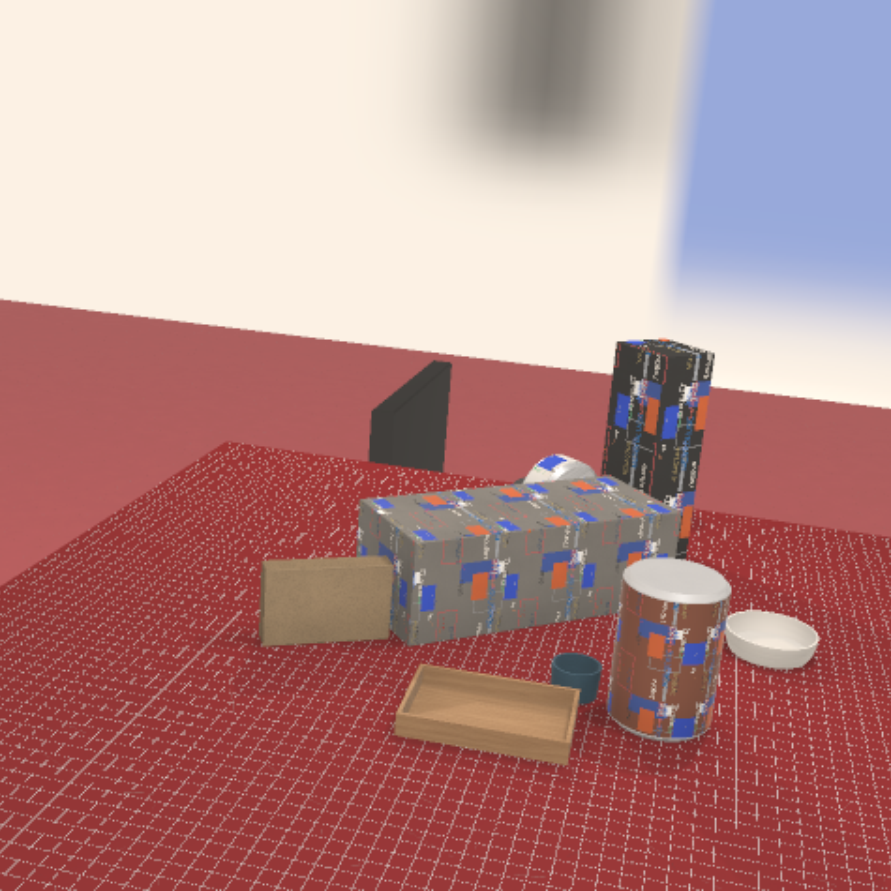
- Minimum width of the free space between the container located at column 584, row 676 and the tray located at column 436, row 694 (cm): 0.7
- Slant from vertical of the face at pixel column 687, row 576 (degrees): 90
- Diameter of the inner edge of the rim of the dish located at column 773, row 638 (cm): 7.1
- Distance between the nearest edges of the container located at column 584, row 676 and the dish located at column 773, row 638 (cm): 14.1
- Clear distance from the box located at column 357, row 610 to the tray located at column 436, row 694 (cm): 7.5
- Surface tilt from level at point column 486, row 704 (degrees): 1
